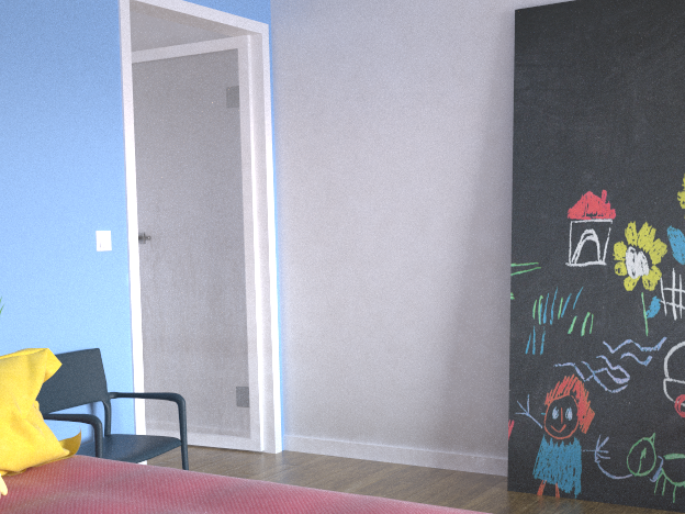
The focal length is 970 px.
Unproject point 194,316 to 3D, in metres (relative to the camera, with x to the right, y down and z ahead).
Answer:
(-0.76, 0.31, 5.01)

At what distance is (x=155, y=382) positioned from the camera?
514cm

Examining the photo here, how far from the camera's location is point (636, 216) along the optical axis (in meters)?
3.83

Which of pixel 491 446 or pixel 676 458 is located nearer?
pixel 676 458

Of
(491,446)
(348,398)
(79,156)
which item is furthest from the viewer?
(348,398)

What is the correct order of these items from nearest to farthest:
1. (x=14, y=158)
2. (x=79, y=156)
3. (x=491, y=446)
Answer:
(x=14, y=158), (x=79, y=156), (x=491, y=446)

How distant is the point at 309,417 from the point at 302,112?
151 cm

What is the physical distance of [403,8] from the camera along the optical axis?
176 inches

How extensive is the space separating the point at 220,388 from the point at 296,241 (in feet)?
2.82

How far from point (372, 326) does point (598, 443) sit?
1223 millimetres

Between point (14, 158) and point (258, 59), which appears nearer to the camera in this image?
point (14, 158)

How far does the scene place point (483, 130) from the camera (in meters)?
4.28

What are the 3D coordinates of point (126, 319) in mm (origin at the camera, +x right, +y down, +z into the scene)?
(-883, 254, 3957)

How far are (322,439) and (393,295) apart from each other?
0.83 meters

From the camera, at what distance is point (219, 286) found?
4927 mm

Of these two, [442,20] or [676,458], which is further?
[442,20]

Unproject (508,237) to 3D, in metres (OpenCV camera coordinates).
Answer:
(0.72, -0.08, 4.24)

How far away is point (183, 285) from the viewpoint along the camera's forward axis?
5.03 metres

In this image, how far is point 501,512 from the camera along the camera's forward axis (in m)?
3.73

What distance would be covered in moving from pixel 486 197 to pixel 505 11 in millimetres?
797

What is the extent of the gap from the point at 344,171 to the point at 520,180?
94 cm

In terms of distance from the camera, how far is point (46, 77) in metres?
3.62

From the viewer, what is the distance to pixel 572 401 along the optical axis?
154 inches
